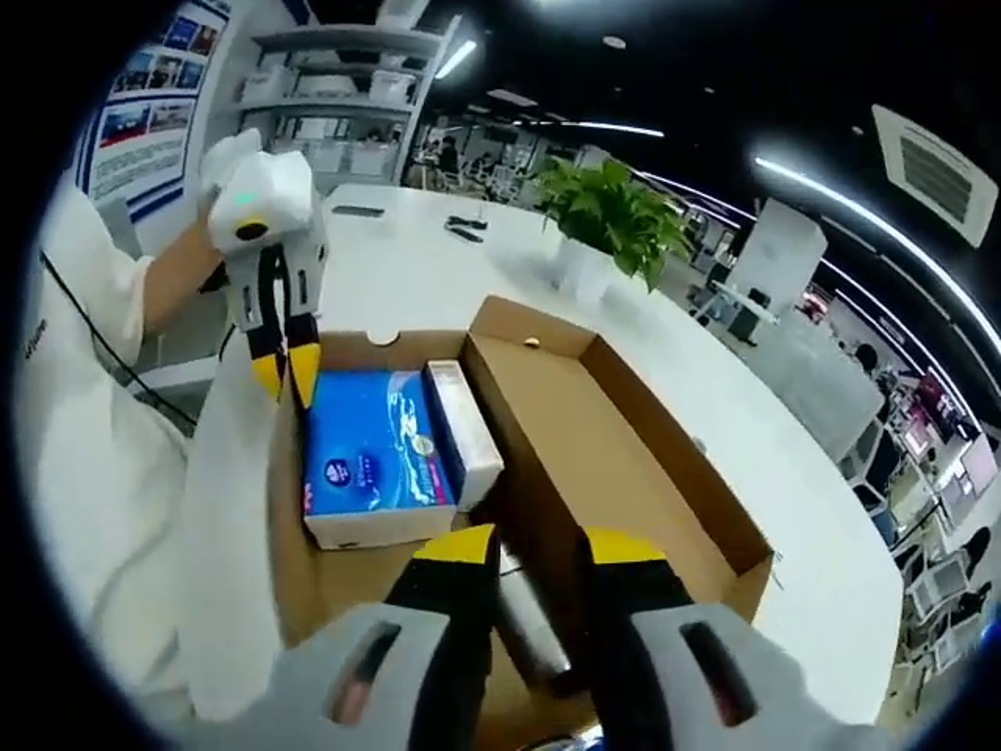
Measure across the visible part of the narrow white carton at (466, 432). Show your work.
True size ≈ 3.1 cm
Edges: (446, 437), (487, 427)
Size in the image = √((487 − 446)² + (437 − 427)²) = 42 px
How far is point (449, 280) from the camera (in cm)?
58.9
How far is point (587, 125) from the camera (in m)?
4.176
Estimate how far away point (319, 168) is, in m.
1.532
